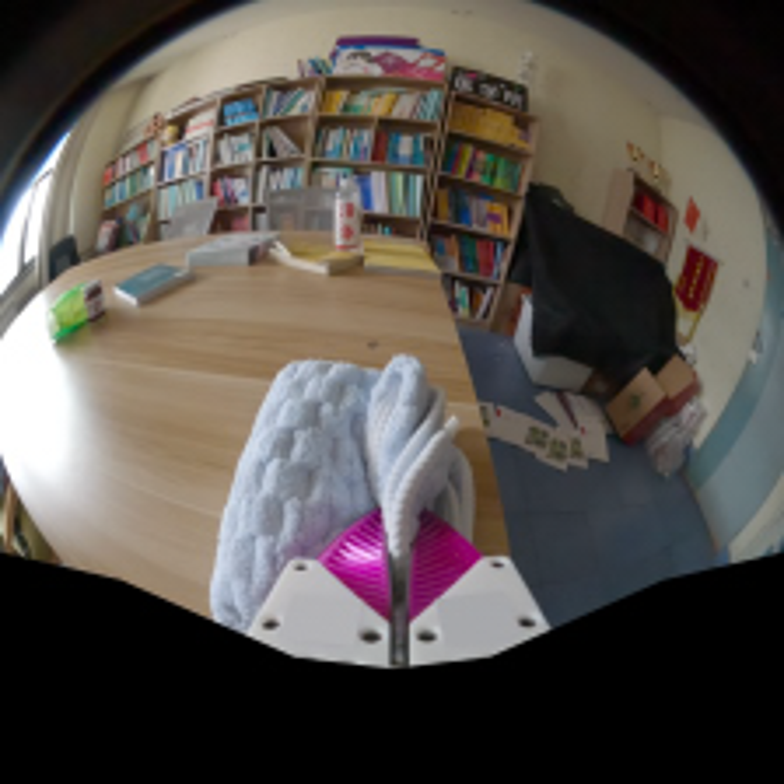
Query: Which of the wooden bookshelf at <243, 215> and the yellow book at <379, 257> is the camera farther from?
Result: The wooden bookshelf
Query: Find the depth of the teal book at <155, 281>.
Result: Approx. 52.3 centimetres
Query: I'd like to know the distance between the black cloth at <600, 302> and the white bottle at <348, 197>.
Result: Approx. 159.0 centimetres
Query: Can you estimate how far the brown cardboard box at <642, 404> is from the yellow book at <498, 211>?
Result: Approx. 152.9 centimetres
